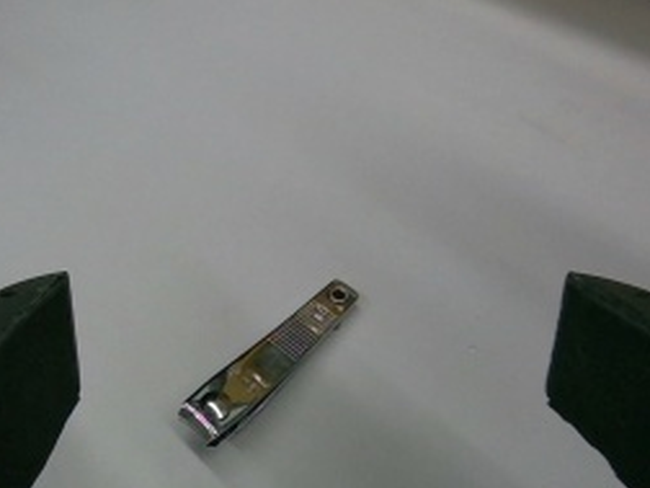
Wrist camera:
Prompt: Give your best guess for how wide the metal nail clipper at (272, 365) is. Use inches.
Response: about 0.4 in

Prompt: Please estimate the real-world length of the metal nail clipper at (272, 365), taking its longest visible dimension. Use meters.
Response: about 0.055 m

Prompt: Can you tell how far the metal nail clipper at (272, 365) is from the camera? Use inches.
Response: about 5.6 in

